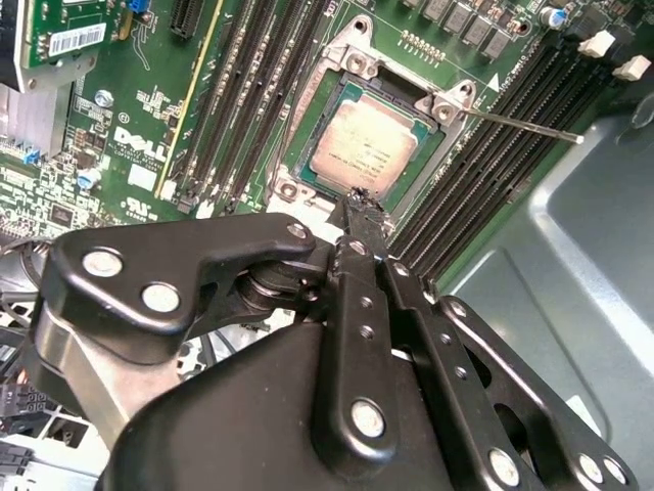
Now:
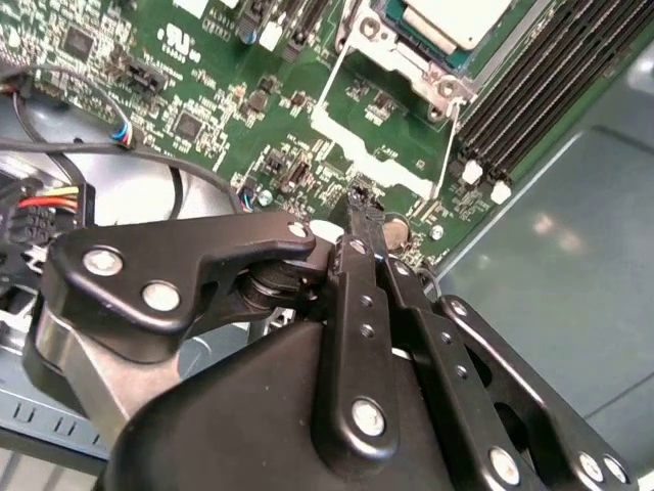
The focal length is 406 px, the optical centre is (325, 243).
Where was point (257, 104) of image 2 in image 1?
hidden
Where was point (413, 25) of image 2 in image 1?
[325, 185]
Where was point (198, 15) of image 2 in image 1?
[149, 188]
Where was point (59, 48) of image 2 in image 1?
[48, 220]
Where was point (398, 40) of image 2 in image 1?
[316, 195]
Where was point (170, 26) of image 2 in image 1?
[129, 198]
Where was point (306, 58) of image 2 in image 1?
[242, 211]
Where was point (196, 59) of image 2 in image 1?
[154, 218]
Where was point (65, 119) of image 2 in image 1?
hidden
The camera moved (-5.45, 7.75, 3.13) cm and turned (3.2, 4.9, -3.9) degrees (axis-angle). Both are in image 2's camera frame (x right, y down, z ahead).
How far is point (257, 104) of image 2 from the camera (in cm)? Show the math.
Same point in image 1: hidden, so can't triangulate
Estimated depth ≈ 19.7 cm
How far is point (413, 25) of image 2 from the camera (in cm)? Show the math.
Same point in image 1: (325, 185)
Lens distortion: small
Corrected for the turn = (325, 185) rotated by (-3.2, -4.9, 3.9) degrees = (293, 207)
Disparity in y = 207 - 25 = 182 px
Pixels from centre = 207 - 243 = -36 px
Depth = (focal length · move down - pixels from centre · move ahead) / disparity = (406 · 7.75 - (-36) · 3.13) / 182 = (3146.5 - (-112.68)) / 182 = 3259.18 / 182 = 17.9 cm
